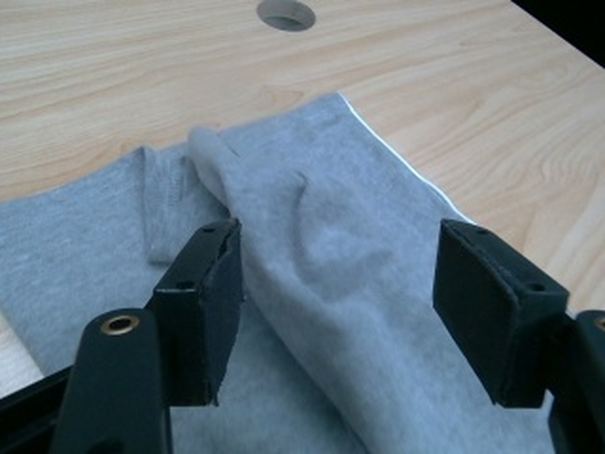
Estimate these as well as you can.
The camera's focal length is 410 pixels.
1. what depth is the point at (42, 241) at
Depth: 19.6 cm.
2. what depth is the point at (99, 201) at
Depth: 21.4 cm.
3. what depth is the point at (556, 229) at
Depth: 26.2 cm.
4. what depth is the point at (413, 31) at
Depth: 36.0 cm.
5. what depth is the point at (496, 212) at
Depth: 26.0 cm.
